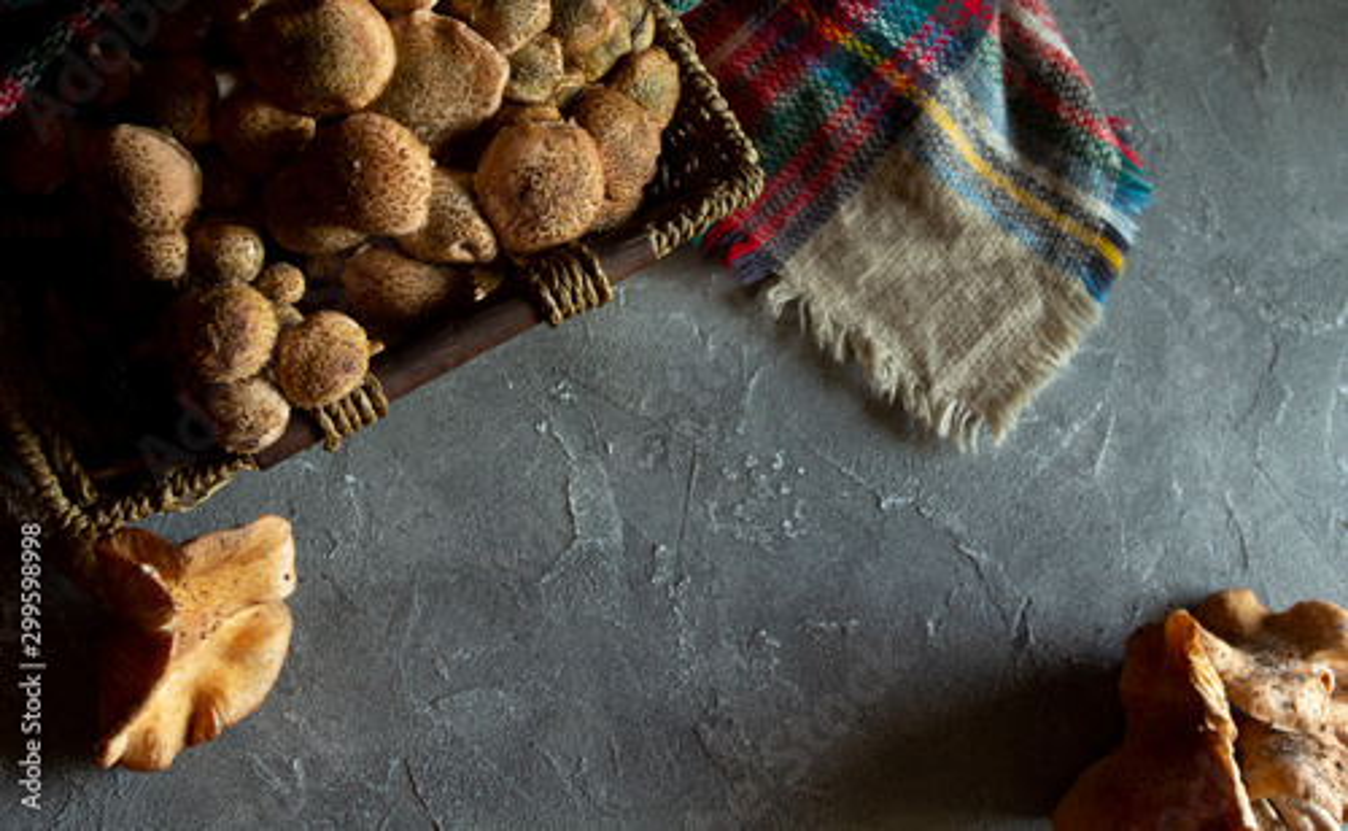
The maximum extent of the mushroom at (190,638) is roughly 90 millimeters.
